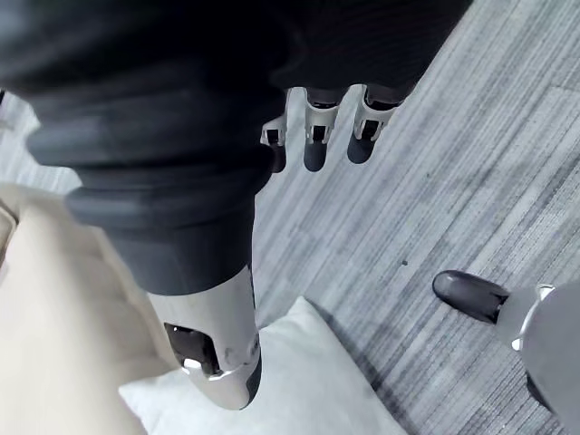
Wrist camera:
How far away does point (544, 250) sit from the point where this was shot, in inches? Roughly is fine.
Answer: About 18 in.
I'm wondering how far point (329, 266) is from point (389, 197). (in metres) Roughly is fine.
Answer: About 0.20 m.
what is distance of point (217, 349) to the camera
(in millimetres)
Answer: About 73 mm.
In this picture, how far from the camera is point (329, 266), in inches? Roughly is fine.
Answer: About 25 in.
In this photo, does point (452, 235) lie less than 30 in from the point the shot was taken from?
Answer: Yes.
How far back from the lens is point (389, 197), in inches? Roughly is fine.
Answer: About 24 in.
